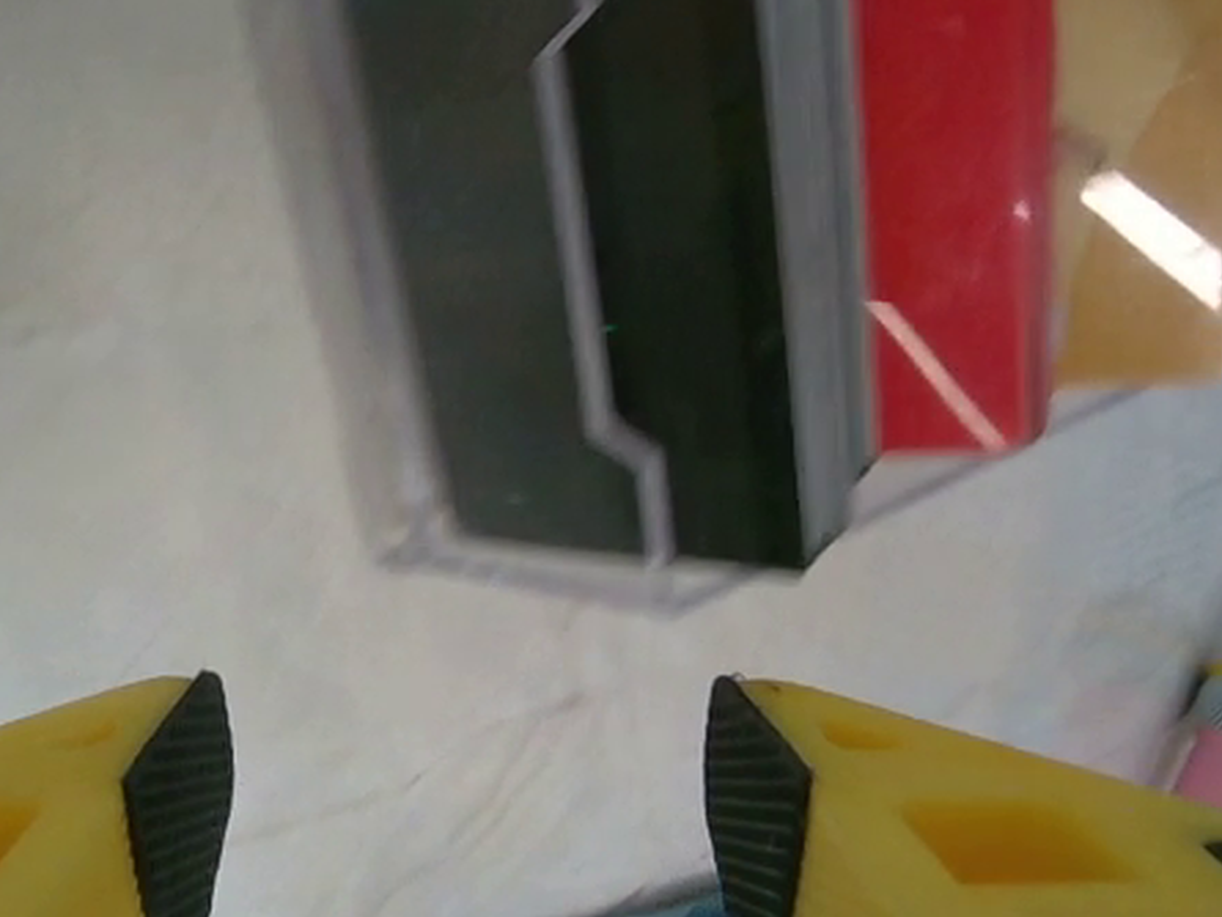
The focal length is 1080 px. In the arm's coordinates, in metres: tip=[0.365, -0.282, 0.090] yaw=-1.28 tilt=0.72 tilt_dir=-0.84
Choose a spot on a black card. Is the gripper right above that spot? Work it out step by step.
Black card: pixel (696, 188)
Spot straight below the gripper: (149, 521)
Gap right in the picture ~ 0.045 m
Gap up in the picture ~ 0.045 m
Picture right, in the arm's axes = (cos(yaw), sin(yaw)) = (cos(-1.28), sin(-1.28)) = (0.287, -0.958)
Picture up, in the arm's axes = (-sin(yaw), cos(yaw)) = (0.958, 0.287)
Move = gap right * picture right + gap up * picture up = 0.045 * (0.287, -0.958) + 0.045 * (0.958, 0.287) = (0.056, -0.030) m
Target = tip + move = (0.365, -0.282) + (0.056, -0.030) = (0.421, -0.312) m
Length of the move = sqrt(0.056**2 + (-0.030)**2) = 0.064 m
Lined up (within 0.02 m)? 0.064 >= 0.02, so no
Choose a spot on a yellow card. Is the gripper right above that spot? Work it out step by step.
Yellow card: pixel (1149, 78)
Spot straight below the gripper: (149, 521)
Gap right in the picture ~ 0.115 m
Gap up in the picture ~ 0.059 m
Picture right, in the arm's axes = (cos(yaw), sin(yaw)) = (cos(-1.28), sin(-1.28)) = (0.287, -0.958)
Picture up, in the arm's axes = (-sin(yaw), cos(yaw)) = (0.958, 0.287)
Move = gap right * picture right + gap up * picture up = 0.115 * (0.287, -0.958) + 0.059 * (0.958, 0.287) = (0.090, -0.093) m
Target = tip + move = (0.365, -0.282) + (0.090, -0.093) = (0.455, -0.375) m
Length of the move = sqrt(0.090**2 + (-0.093)**2) = 0.129 m
Lined up (within 0.02 m)? 0.129 >= 0.02, so no
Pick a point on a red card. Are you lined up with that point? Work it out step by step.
Red card: pixel (948, 133)
Spot straight below the gripper: (149, 521)
Gap right in the picture ~ 0.084 m
Gap up in the picture ~ 0.051 m
Picture right, in the arm's axes = (cos(yaw), sin(yaw)) = (cos(-1.28), sin(-1.28)) = (0.287, -0.958)
Picture up, in the arm's axes = (-sin(yaw), cos(yaw)) = (0.958, 0.287)
Move = gap right * picture right + gap up * picture up = 0.084 * (0.287, -0.958) + 0.051 * (0.958, 0.287) = (0.073, -0.066) m
Target = tip + move = (0.365, -0.282) + (0.073, -0.066) = (0.438, -0.348) m
Length of the move = sqrt(0.073**2 + (-0.066)**2) = 0.098 m
Lined up (within 0.02 m)? 0.098 >= 0.02, so no
